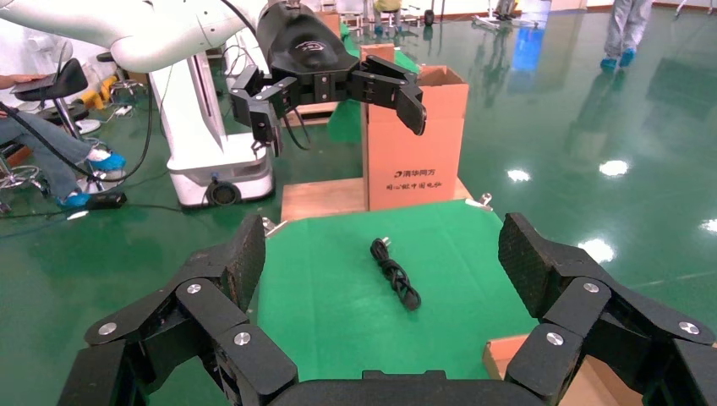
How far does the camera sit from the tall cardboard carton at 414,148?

Maybe 128.2 cm.

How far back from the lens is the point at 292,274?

82.0 cm.

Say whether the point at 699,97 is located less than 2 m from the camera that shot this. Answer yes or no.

no

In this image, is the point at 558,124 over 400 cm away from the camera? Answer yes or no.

no

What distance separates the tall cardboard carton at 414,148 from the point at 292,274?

It comes to 67.2 cm.

